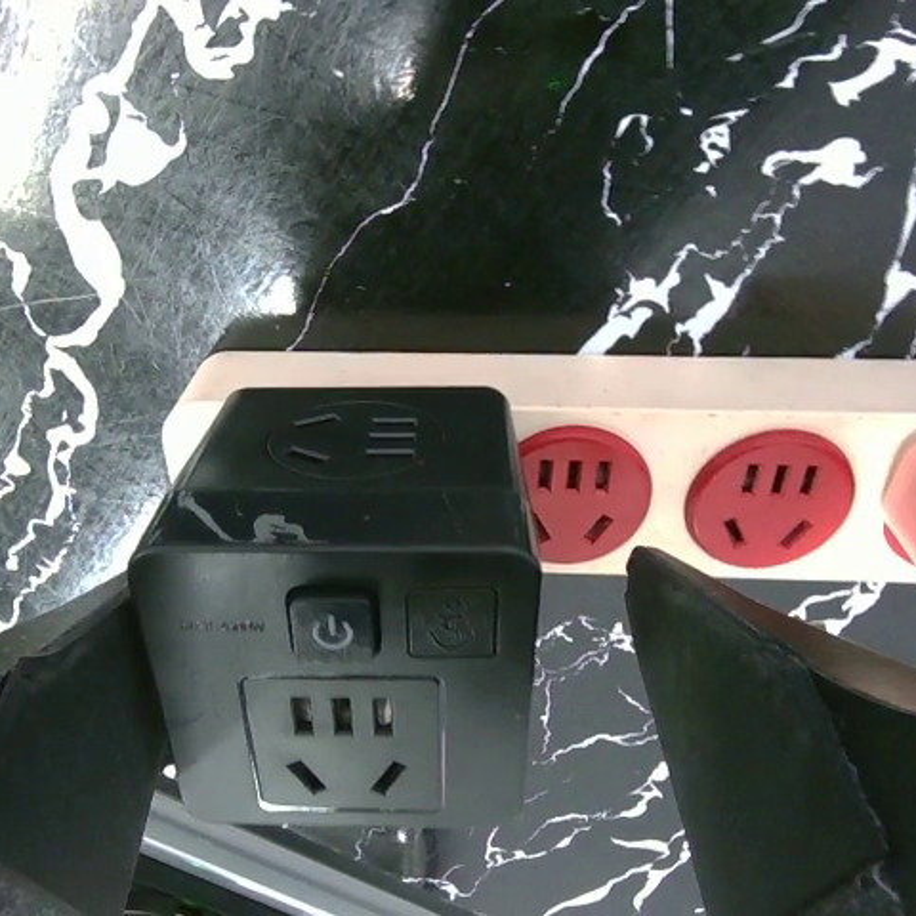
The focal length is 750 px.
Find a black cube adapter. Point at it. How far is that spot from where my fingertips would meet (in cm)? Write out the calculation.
Where the fingertips would meet: at (408, 563), depth ≈ 14.9 cm
Black cube adapter: at (338, 594), depth ≈ 10.4 cm
Forward = object depth - fingertip depth = 10.4 - 14.9 = -4.5 cm
Right of the fingertips ≈ -0.9 cm
Down from the fingertips ≈ -0.2 cm
Straight-line distance = √(forward² + right² + down²) = √((-4.5)² + (-0.9)² + (-0.2)²) = 4.6 cm
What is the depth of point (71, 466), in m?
0.210
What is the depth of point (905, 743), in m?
0.064
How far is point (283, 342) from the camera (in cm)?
18.6
